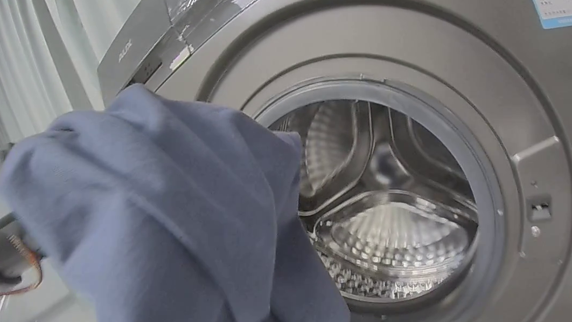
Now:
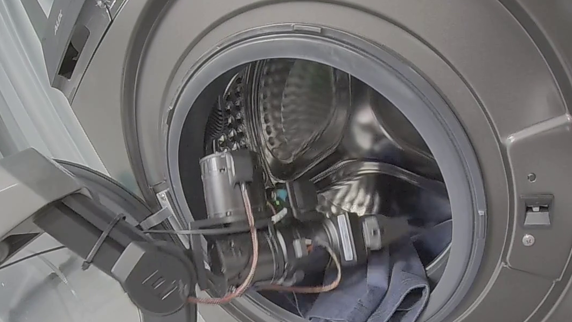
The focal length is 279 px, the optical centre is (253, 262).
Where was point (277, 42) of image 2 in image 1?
[346, 86]
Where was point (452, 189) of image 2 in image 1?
[478, 196]
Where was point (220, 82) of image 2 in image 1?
[285, 117]
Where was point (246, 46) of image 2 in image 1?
[321, 87]
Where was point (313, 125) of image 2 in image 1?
[335, 162]
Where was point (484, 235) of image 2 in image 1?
[503, 231]
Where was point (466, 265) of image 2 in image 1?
[491, 257]
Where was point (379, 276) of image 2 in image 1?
moved
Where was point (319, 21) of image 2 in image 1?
[380, 73]
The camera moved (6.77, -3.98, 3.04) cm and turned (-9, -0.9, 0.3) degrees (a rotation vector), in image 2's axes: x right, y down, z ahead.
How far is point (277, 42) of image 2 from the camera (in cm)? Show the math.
Match in image 1: (346, 86)
Lens distortion: too large to triangulate
Depth ≈ 15.3 cm
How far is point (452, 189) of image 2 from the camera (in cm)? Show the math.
Match in image 1: (478, 196)
Lens distortion: too large to triangulate
Depth ≈ 14.9 cm
